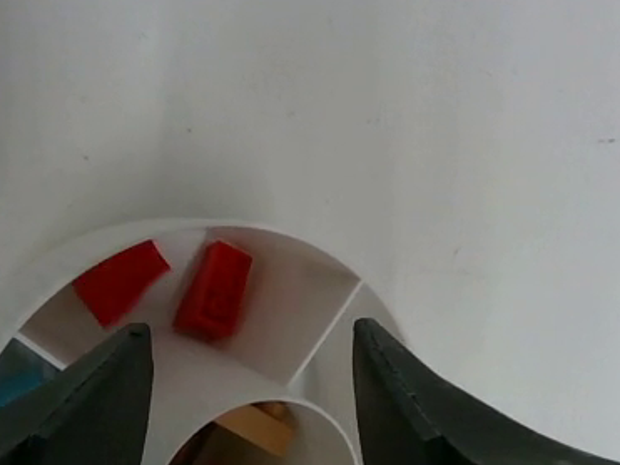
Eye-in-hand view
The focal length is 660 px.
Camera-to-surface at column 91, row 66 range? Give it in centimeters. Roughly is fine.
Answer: approximately 25 cm
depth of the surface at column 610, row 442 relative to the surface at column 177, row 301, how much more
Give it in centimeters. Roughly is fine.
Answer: approximately 18 cm
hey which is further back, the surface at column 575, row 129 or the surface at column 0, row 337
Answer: the surface at column 575, row 129
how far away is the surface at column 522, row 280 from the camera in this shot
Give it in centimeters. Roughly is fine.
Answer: approximately 38 cm
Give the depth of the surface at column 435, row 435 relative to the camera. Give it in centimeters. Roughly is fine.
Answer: approximately 8 cm
